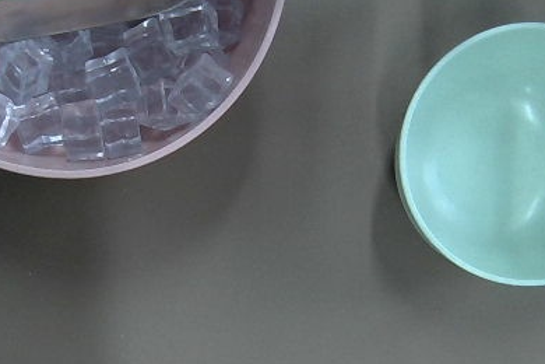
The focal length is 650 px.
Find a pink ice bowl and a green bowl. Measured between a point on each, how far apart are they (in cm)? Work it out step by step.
Pink ice bowl: at (67, 154), depth ≈ 34.0 cm
Green bowl: at (513, 154), depth ≈ 38.5 cm
Difference across the image ≈ 25.8 cm
Depth difference = 38.5 − 34.0 = 4.5 cm
Total distance = √(difference across the image² + depth difference²) = √(25.8² + 4.5²) = 26.2 cm
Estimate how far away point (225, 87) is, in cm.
32.4
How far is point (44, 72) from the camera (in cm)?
32.8
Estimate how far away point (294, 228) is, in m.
0.39
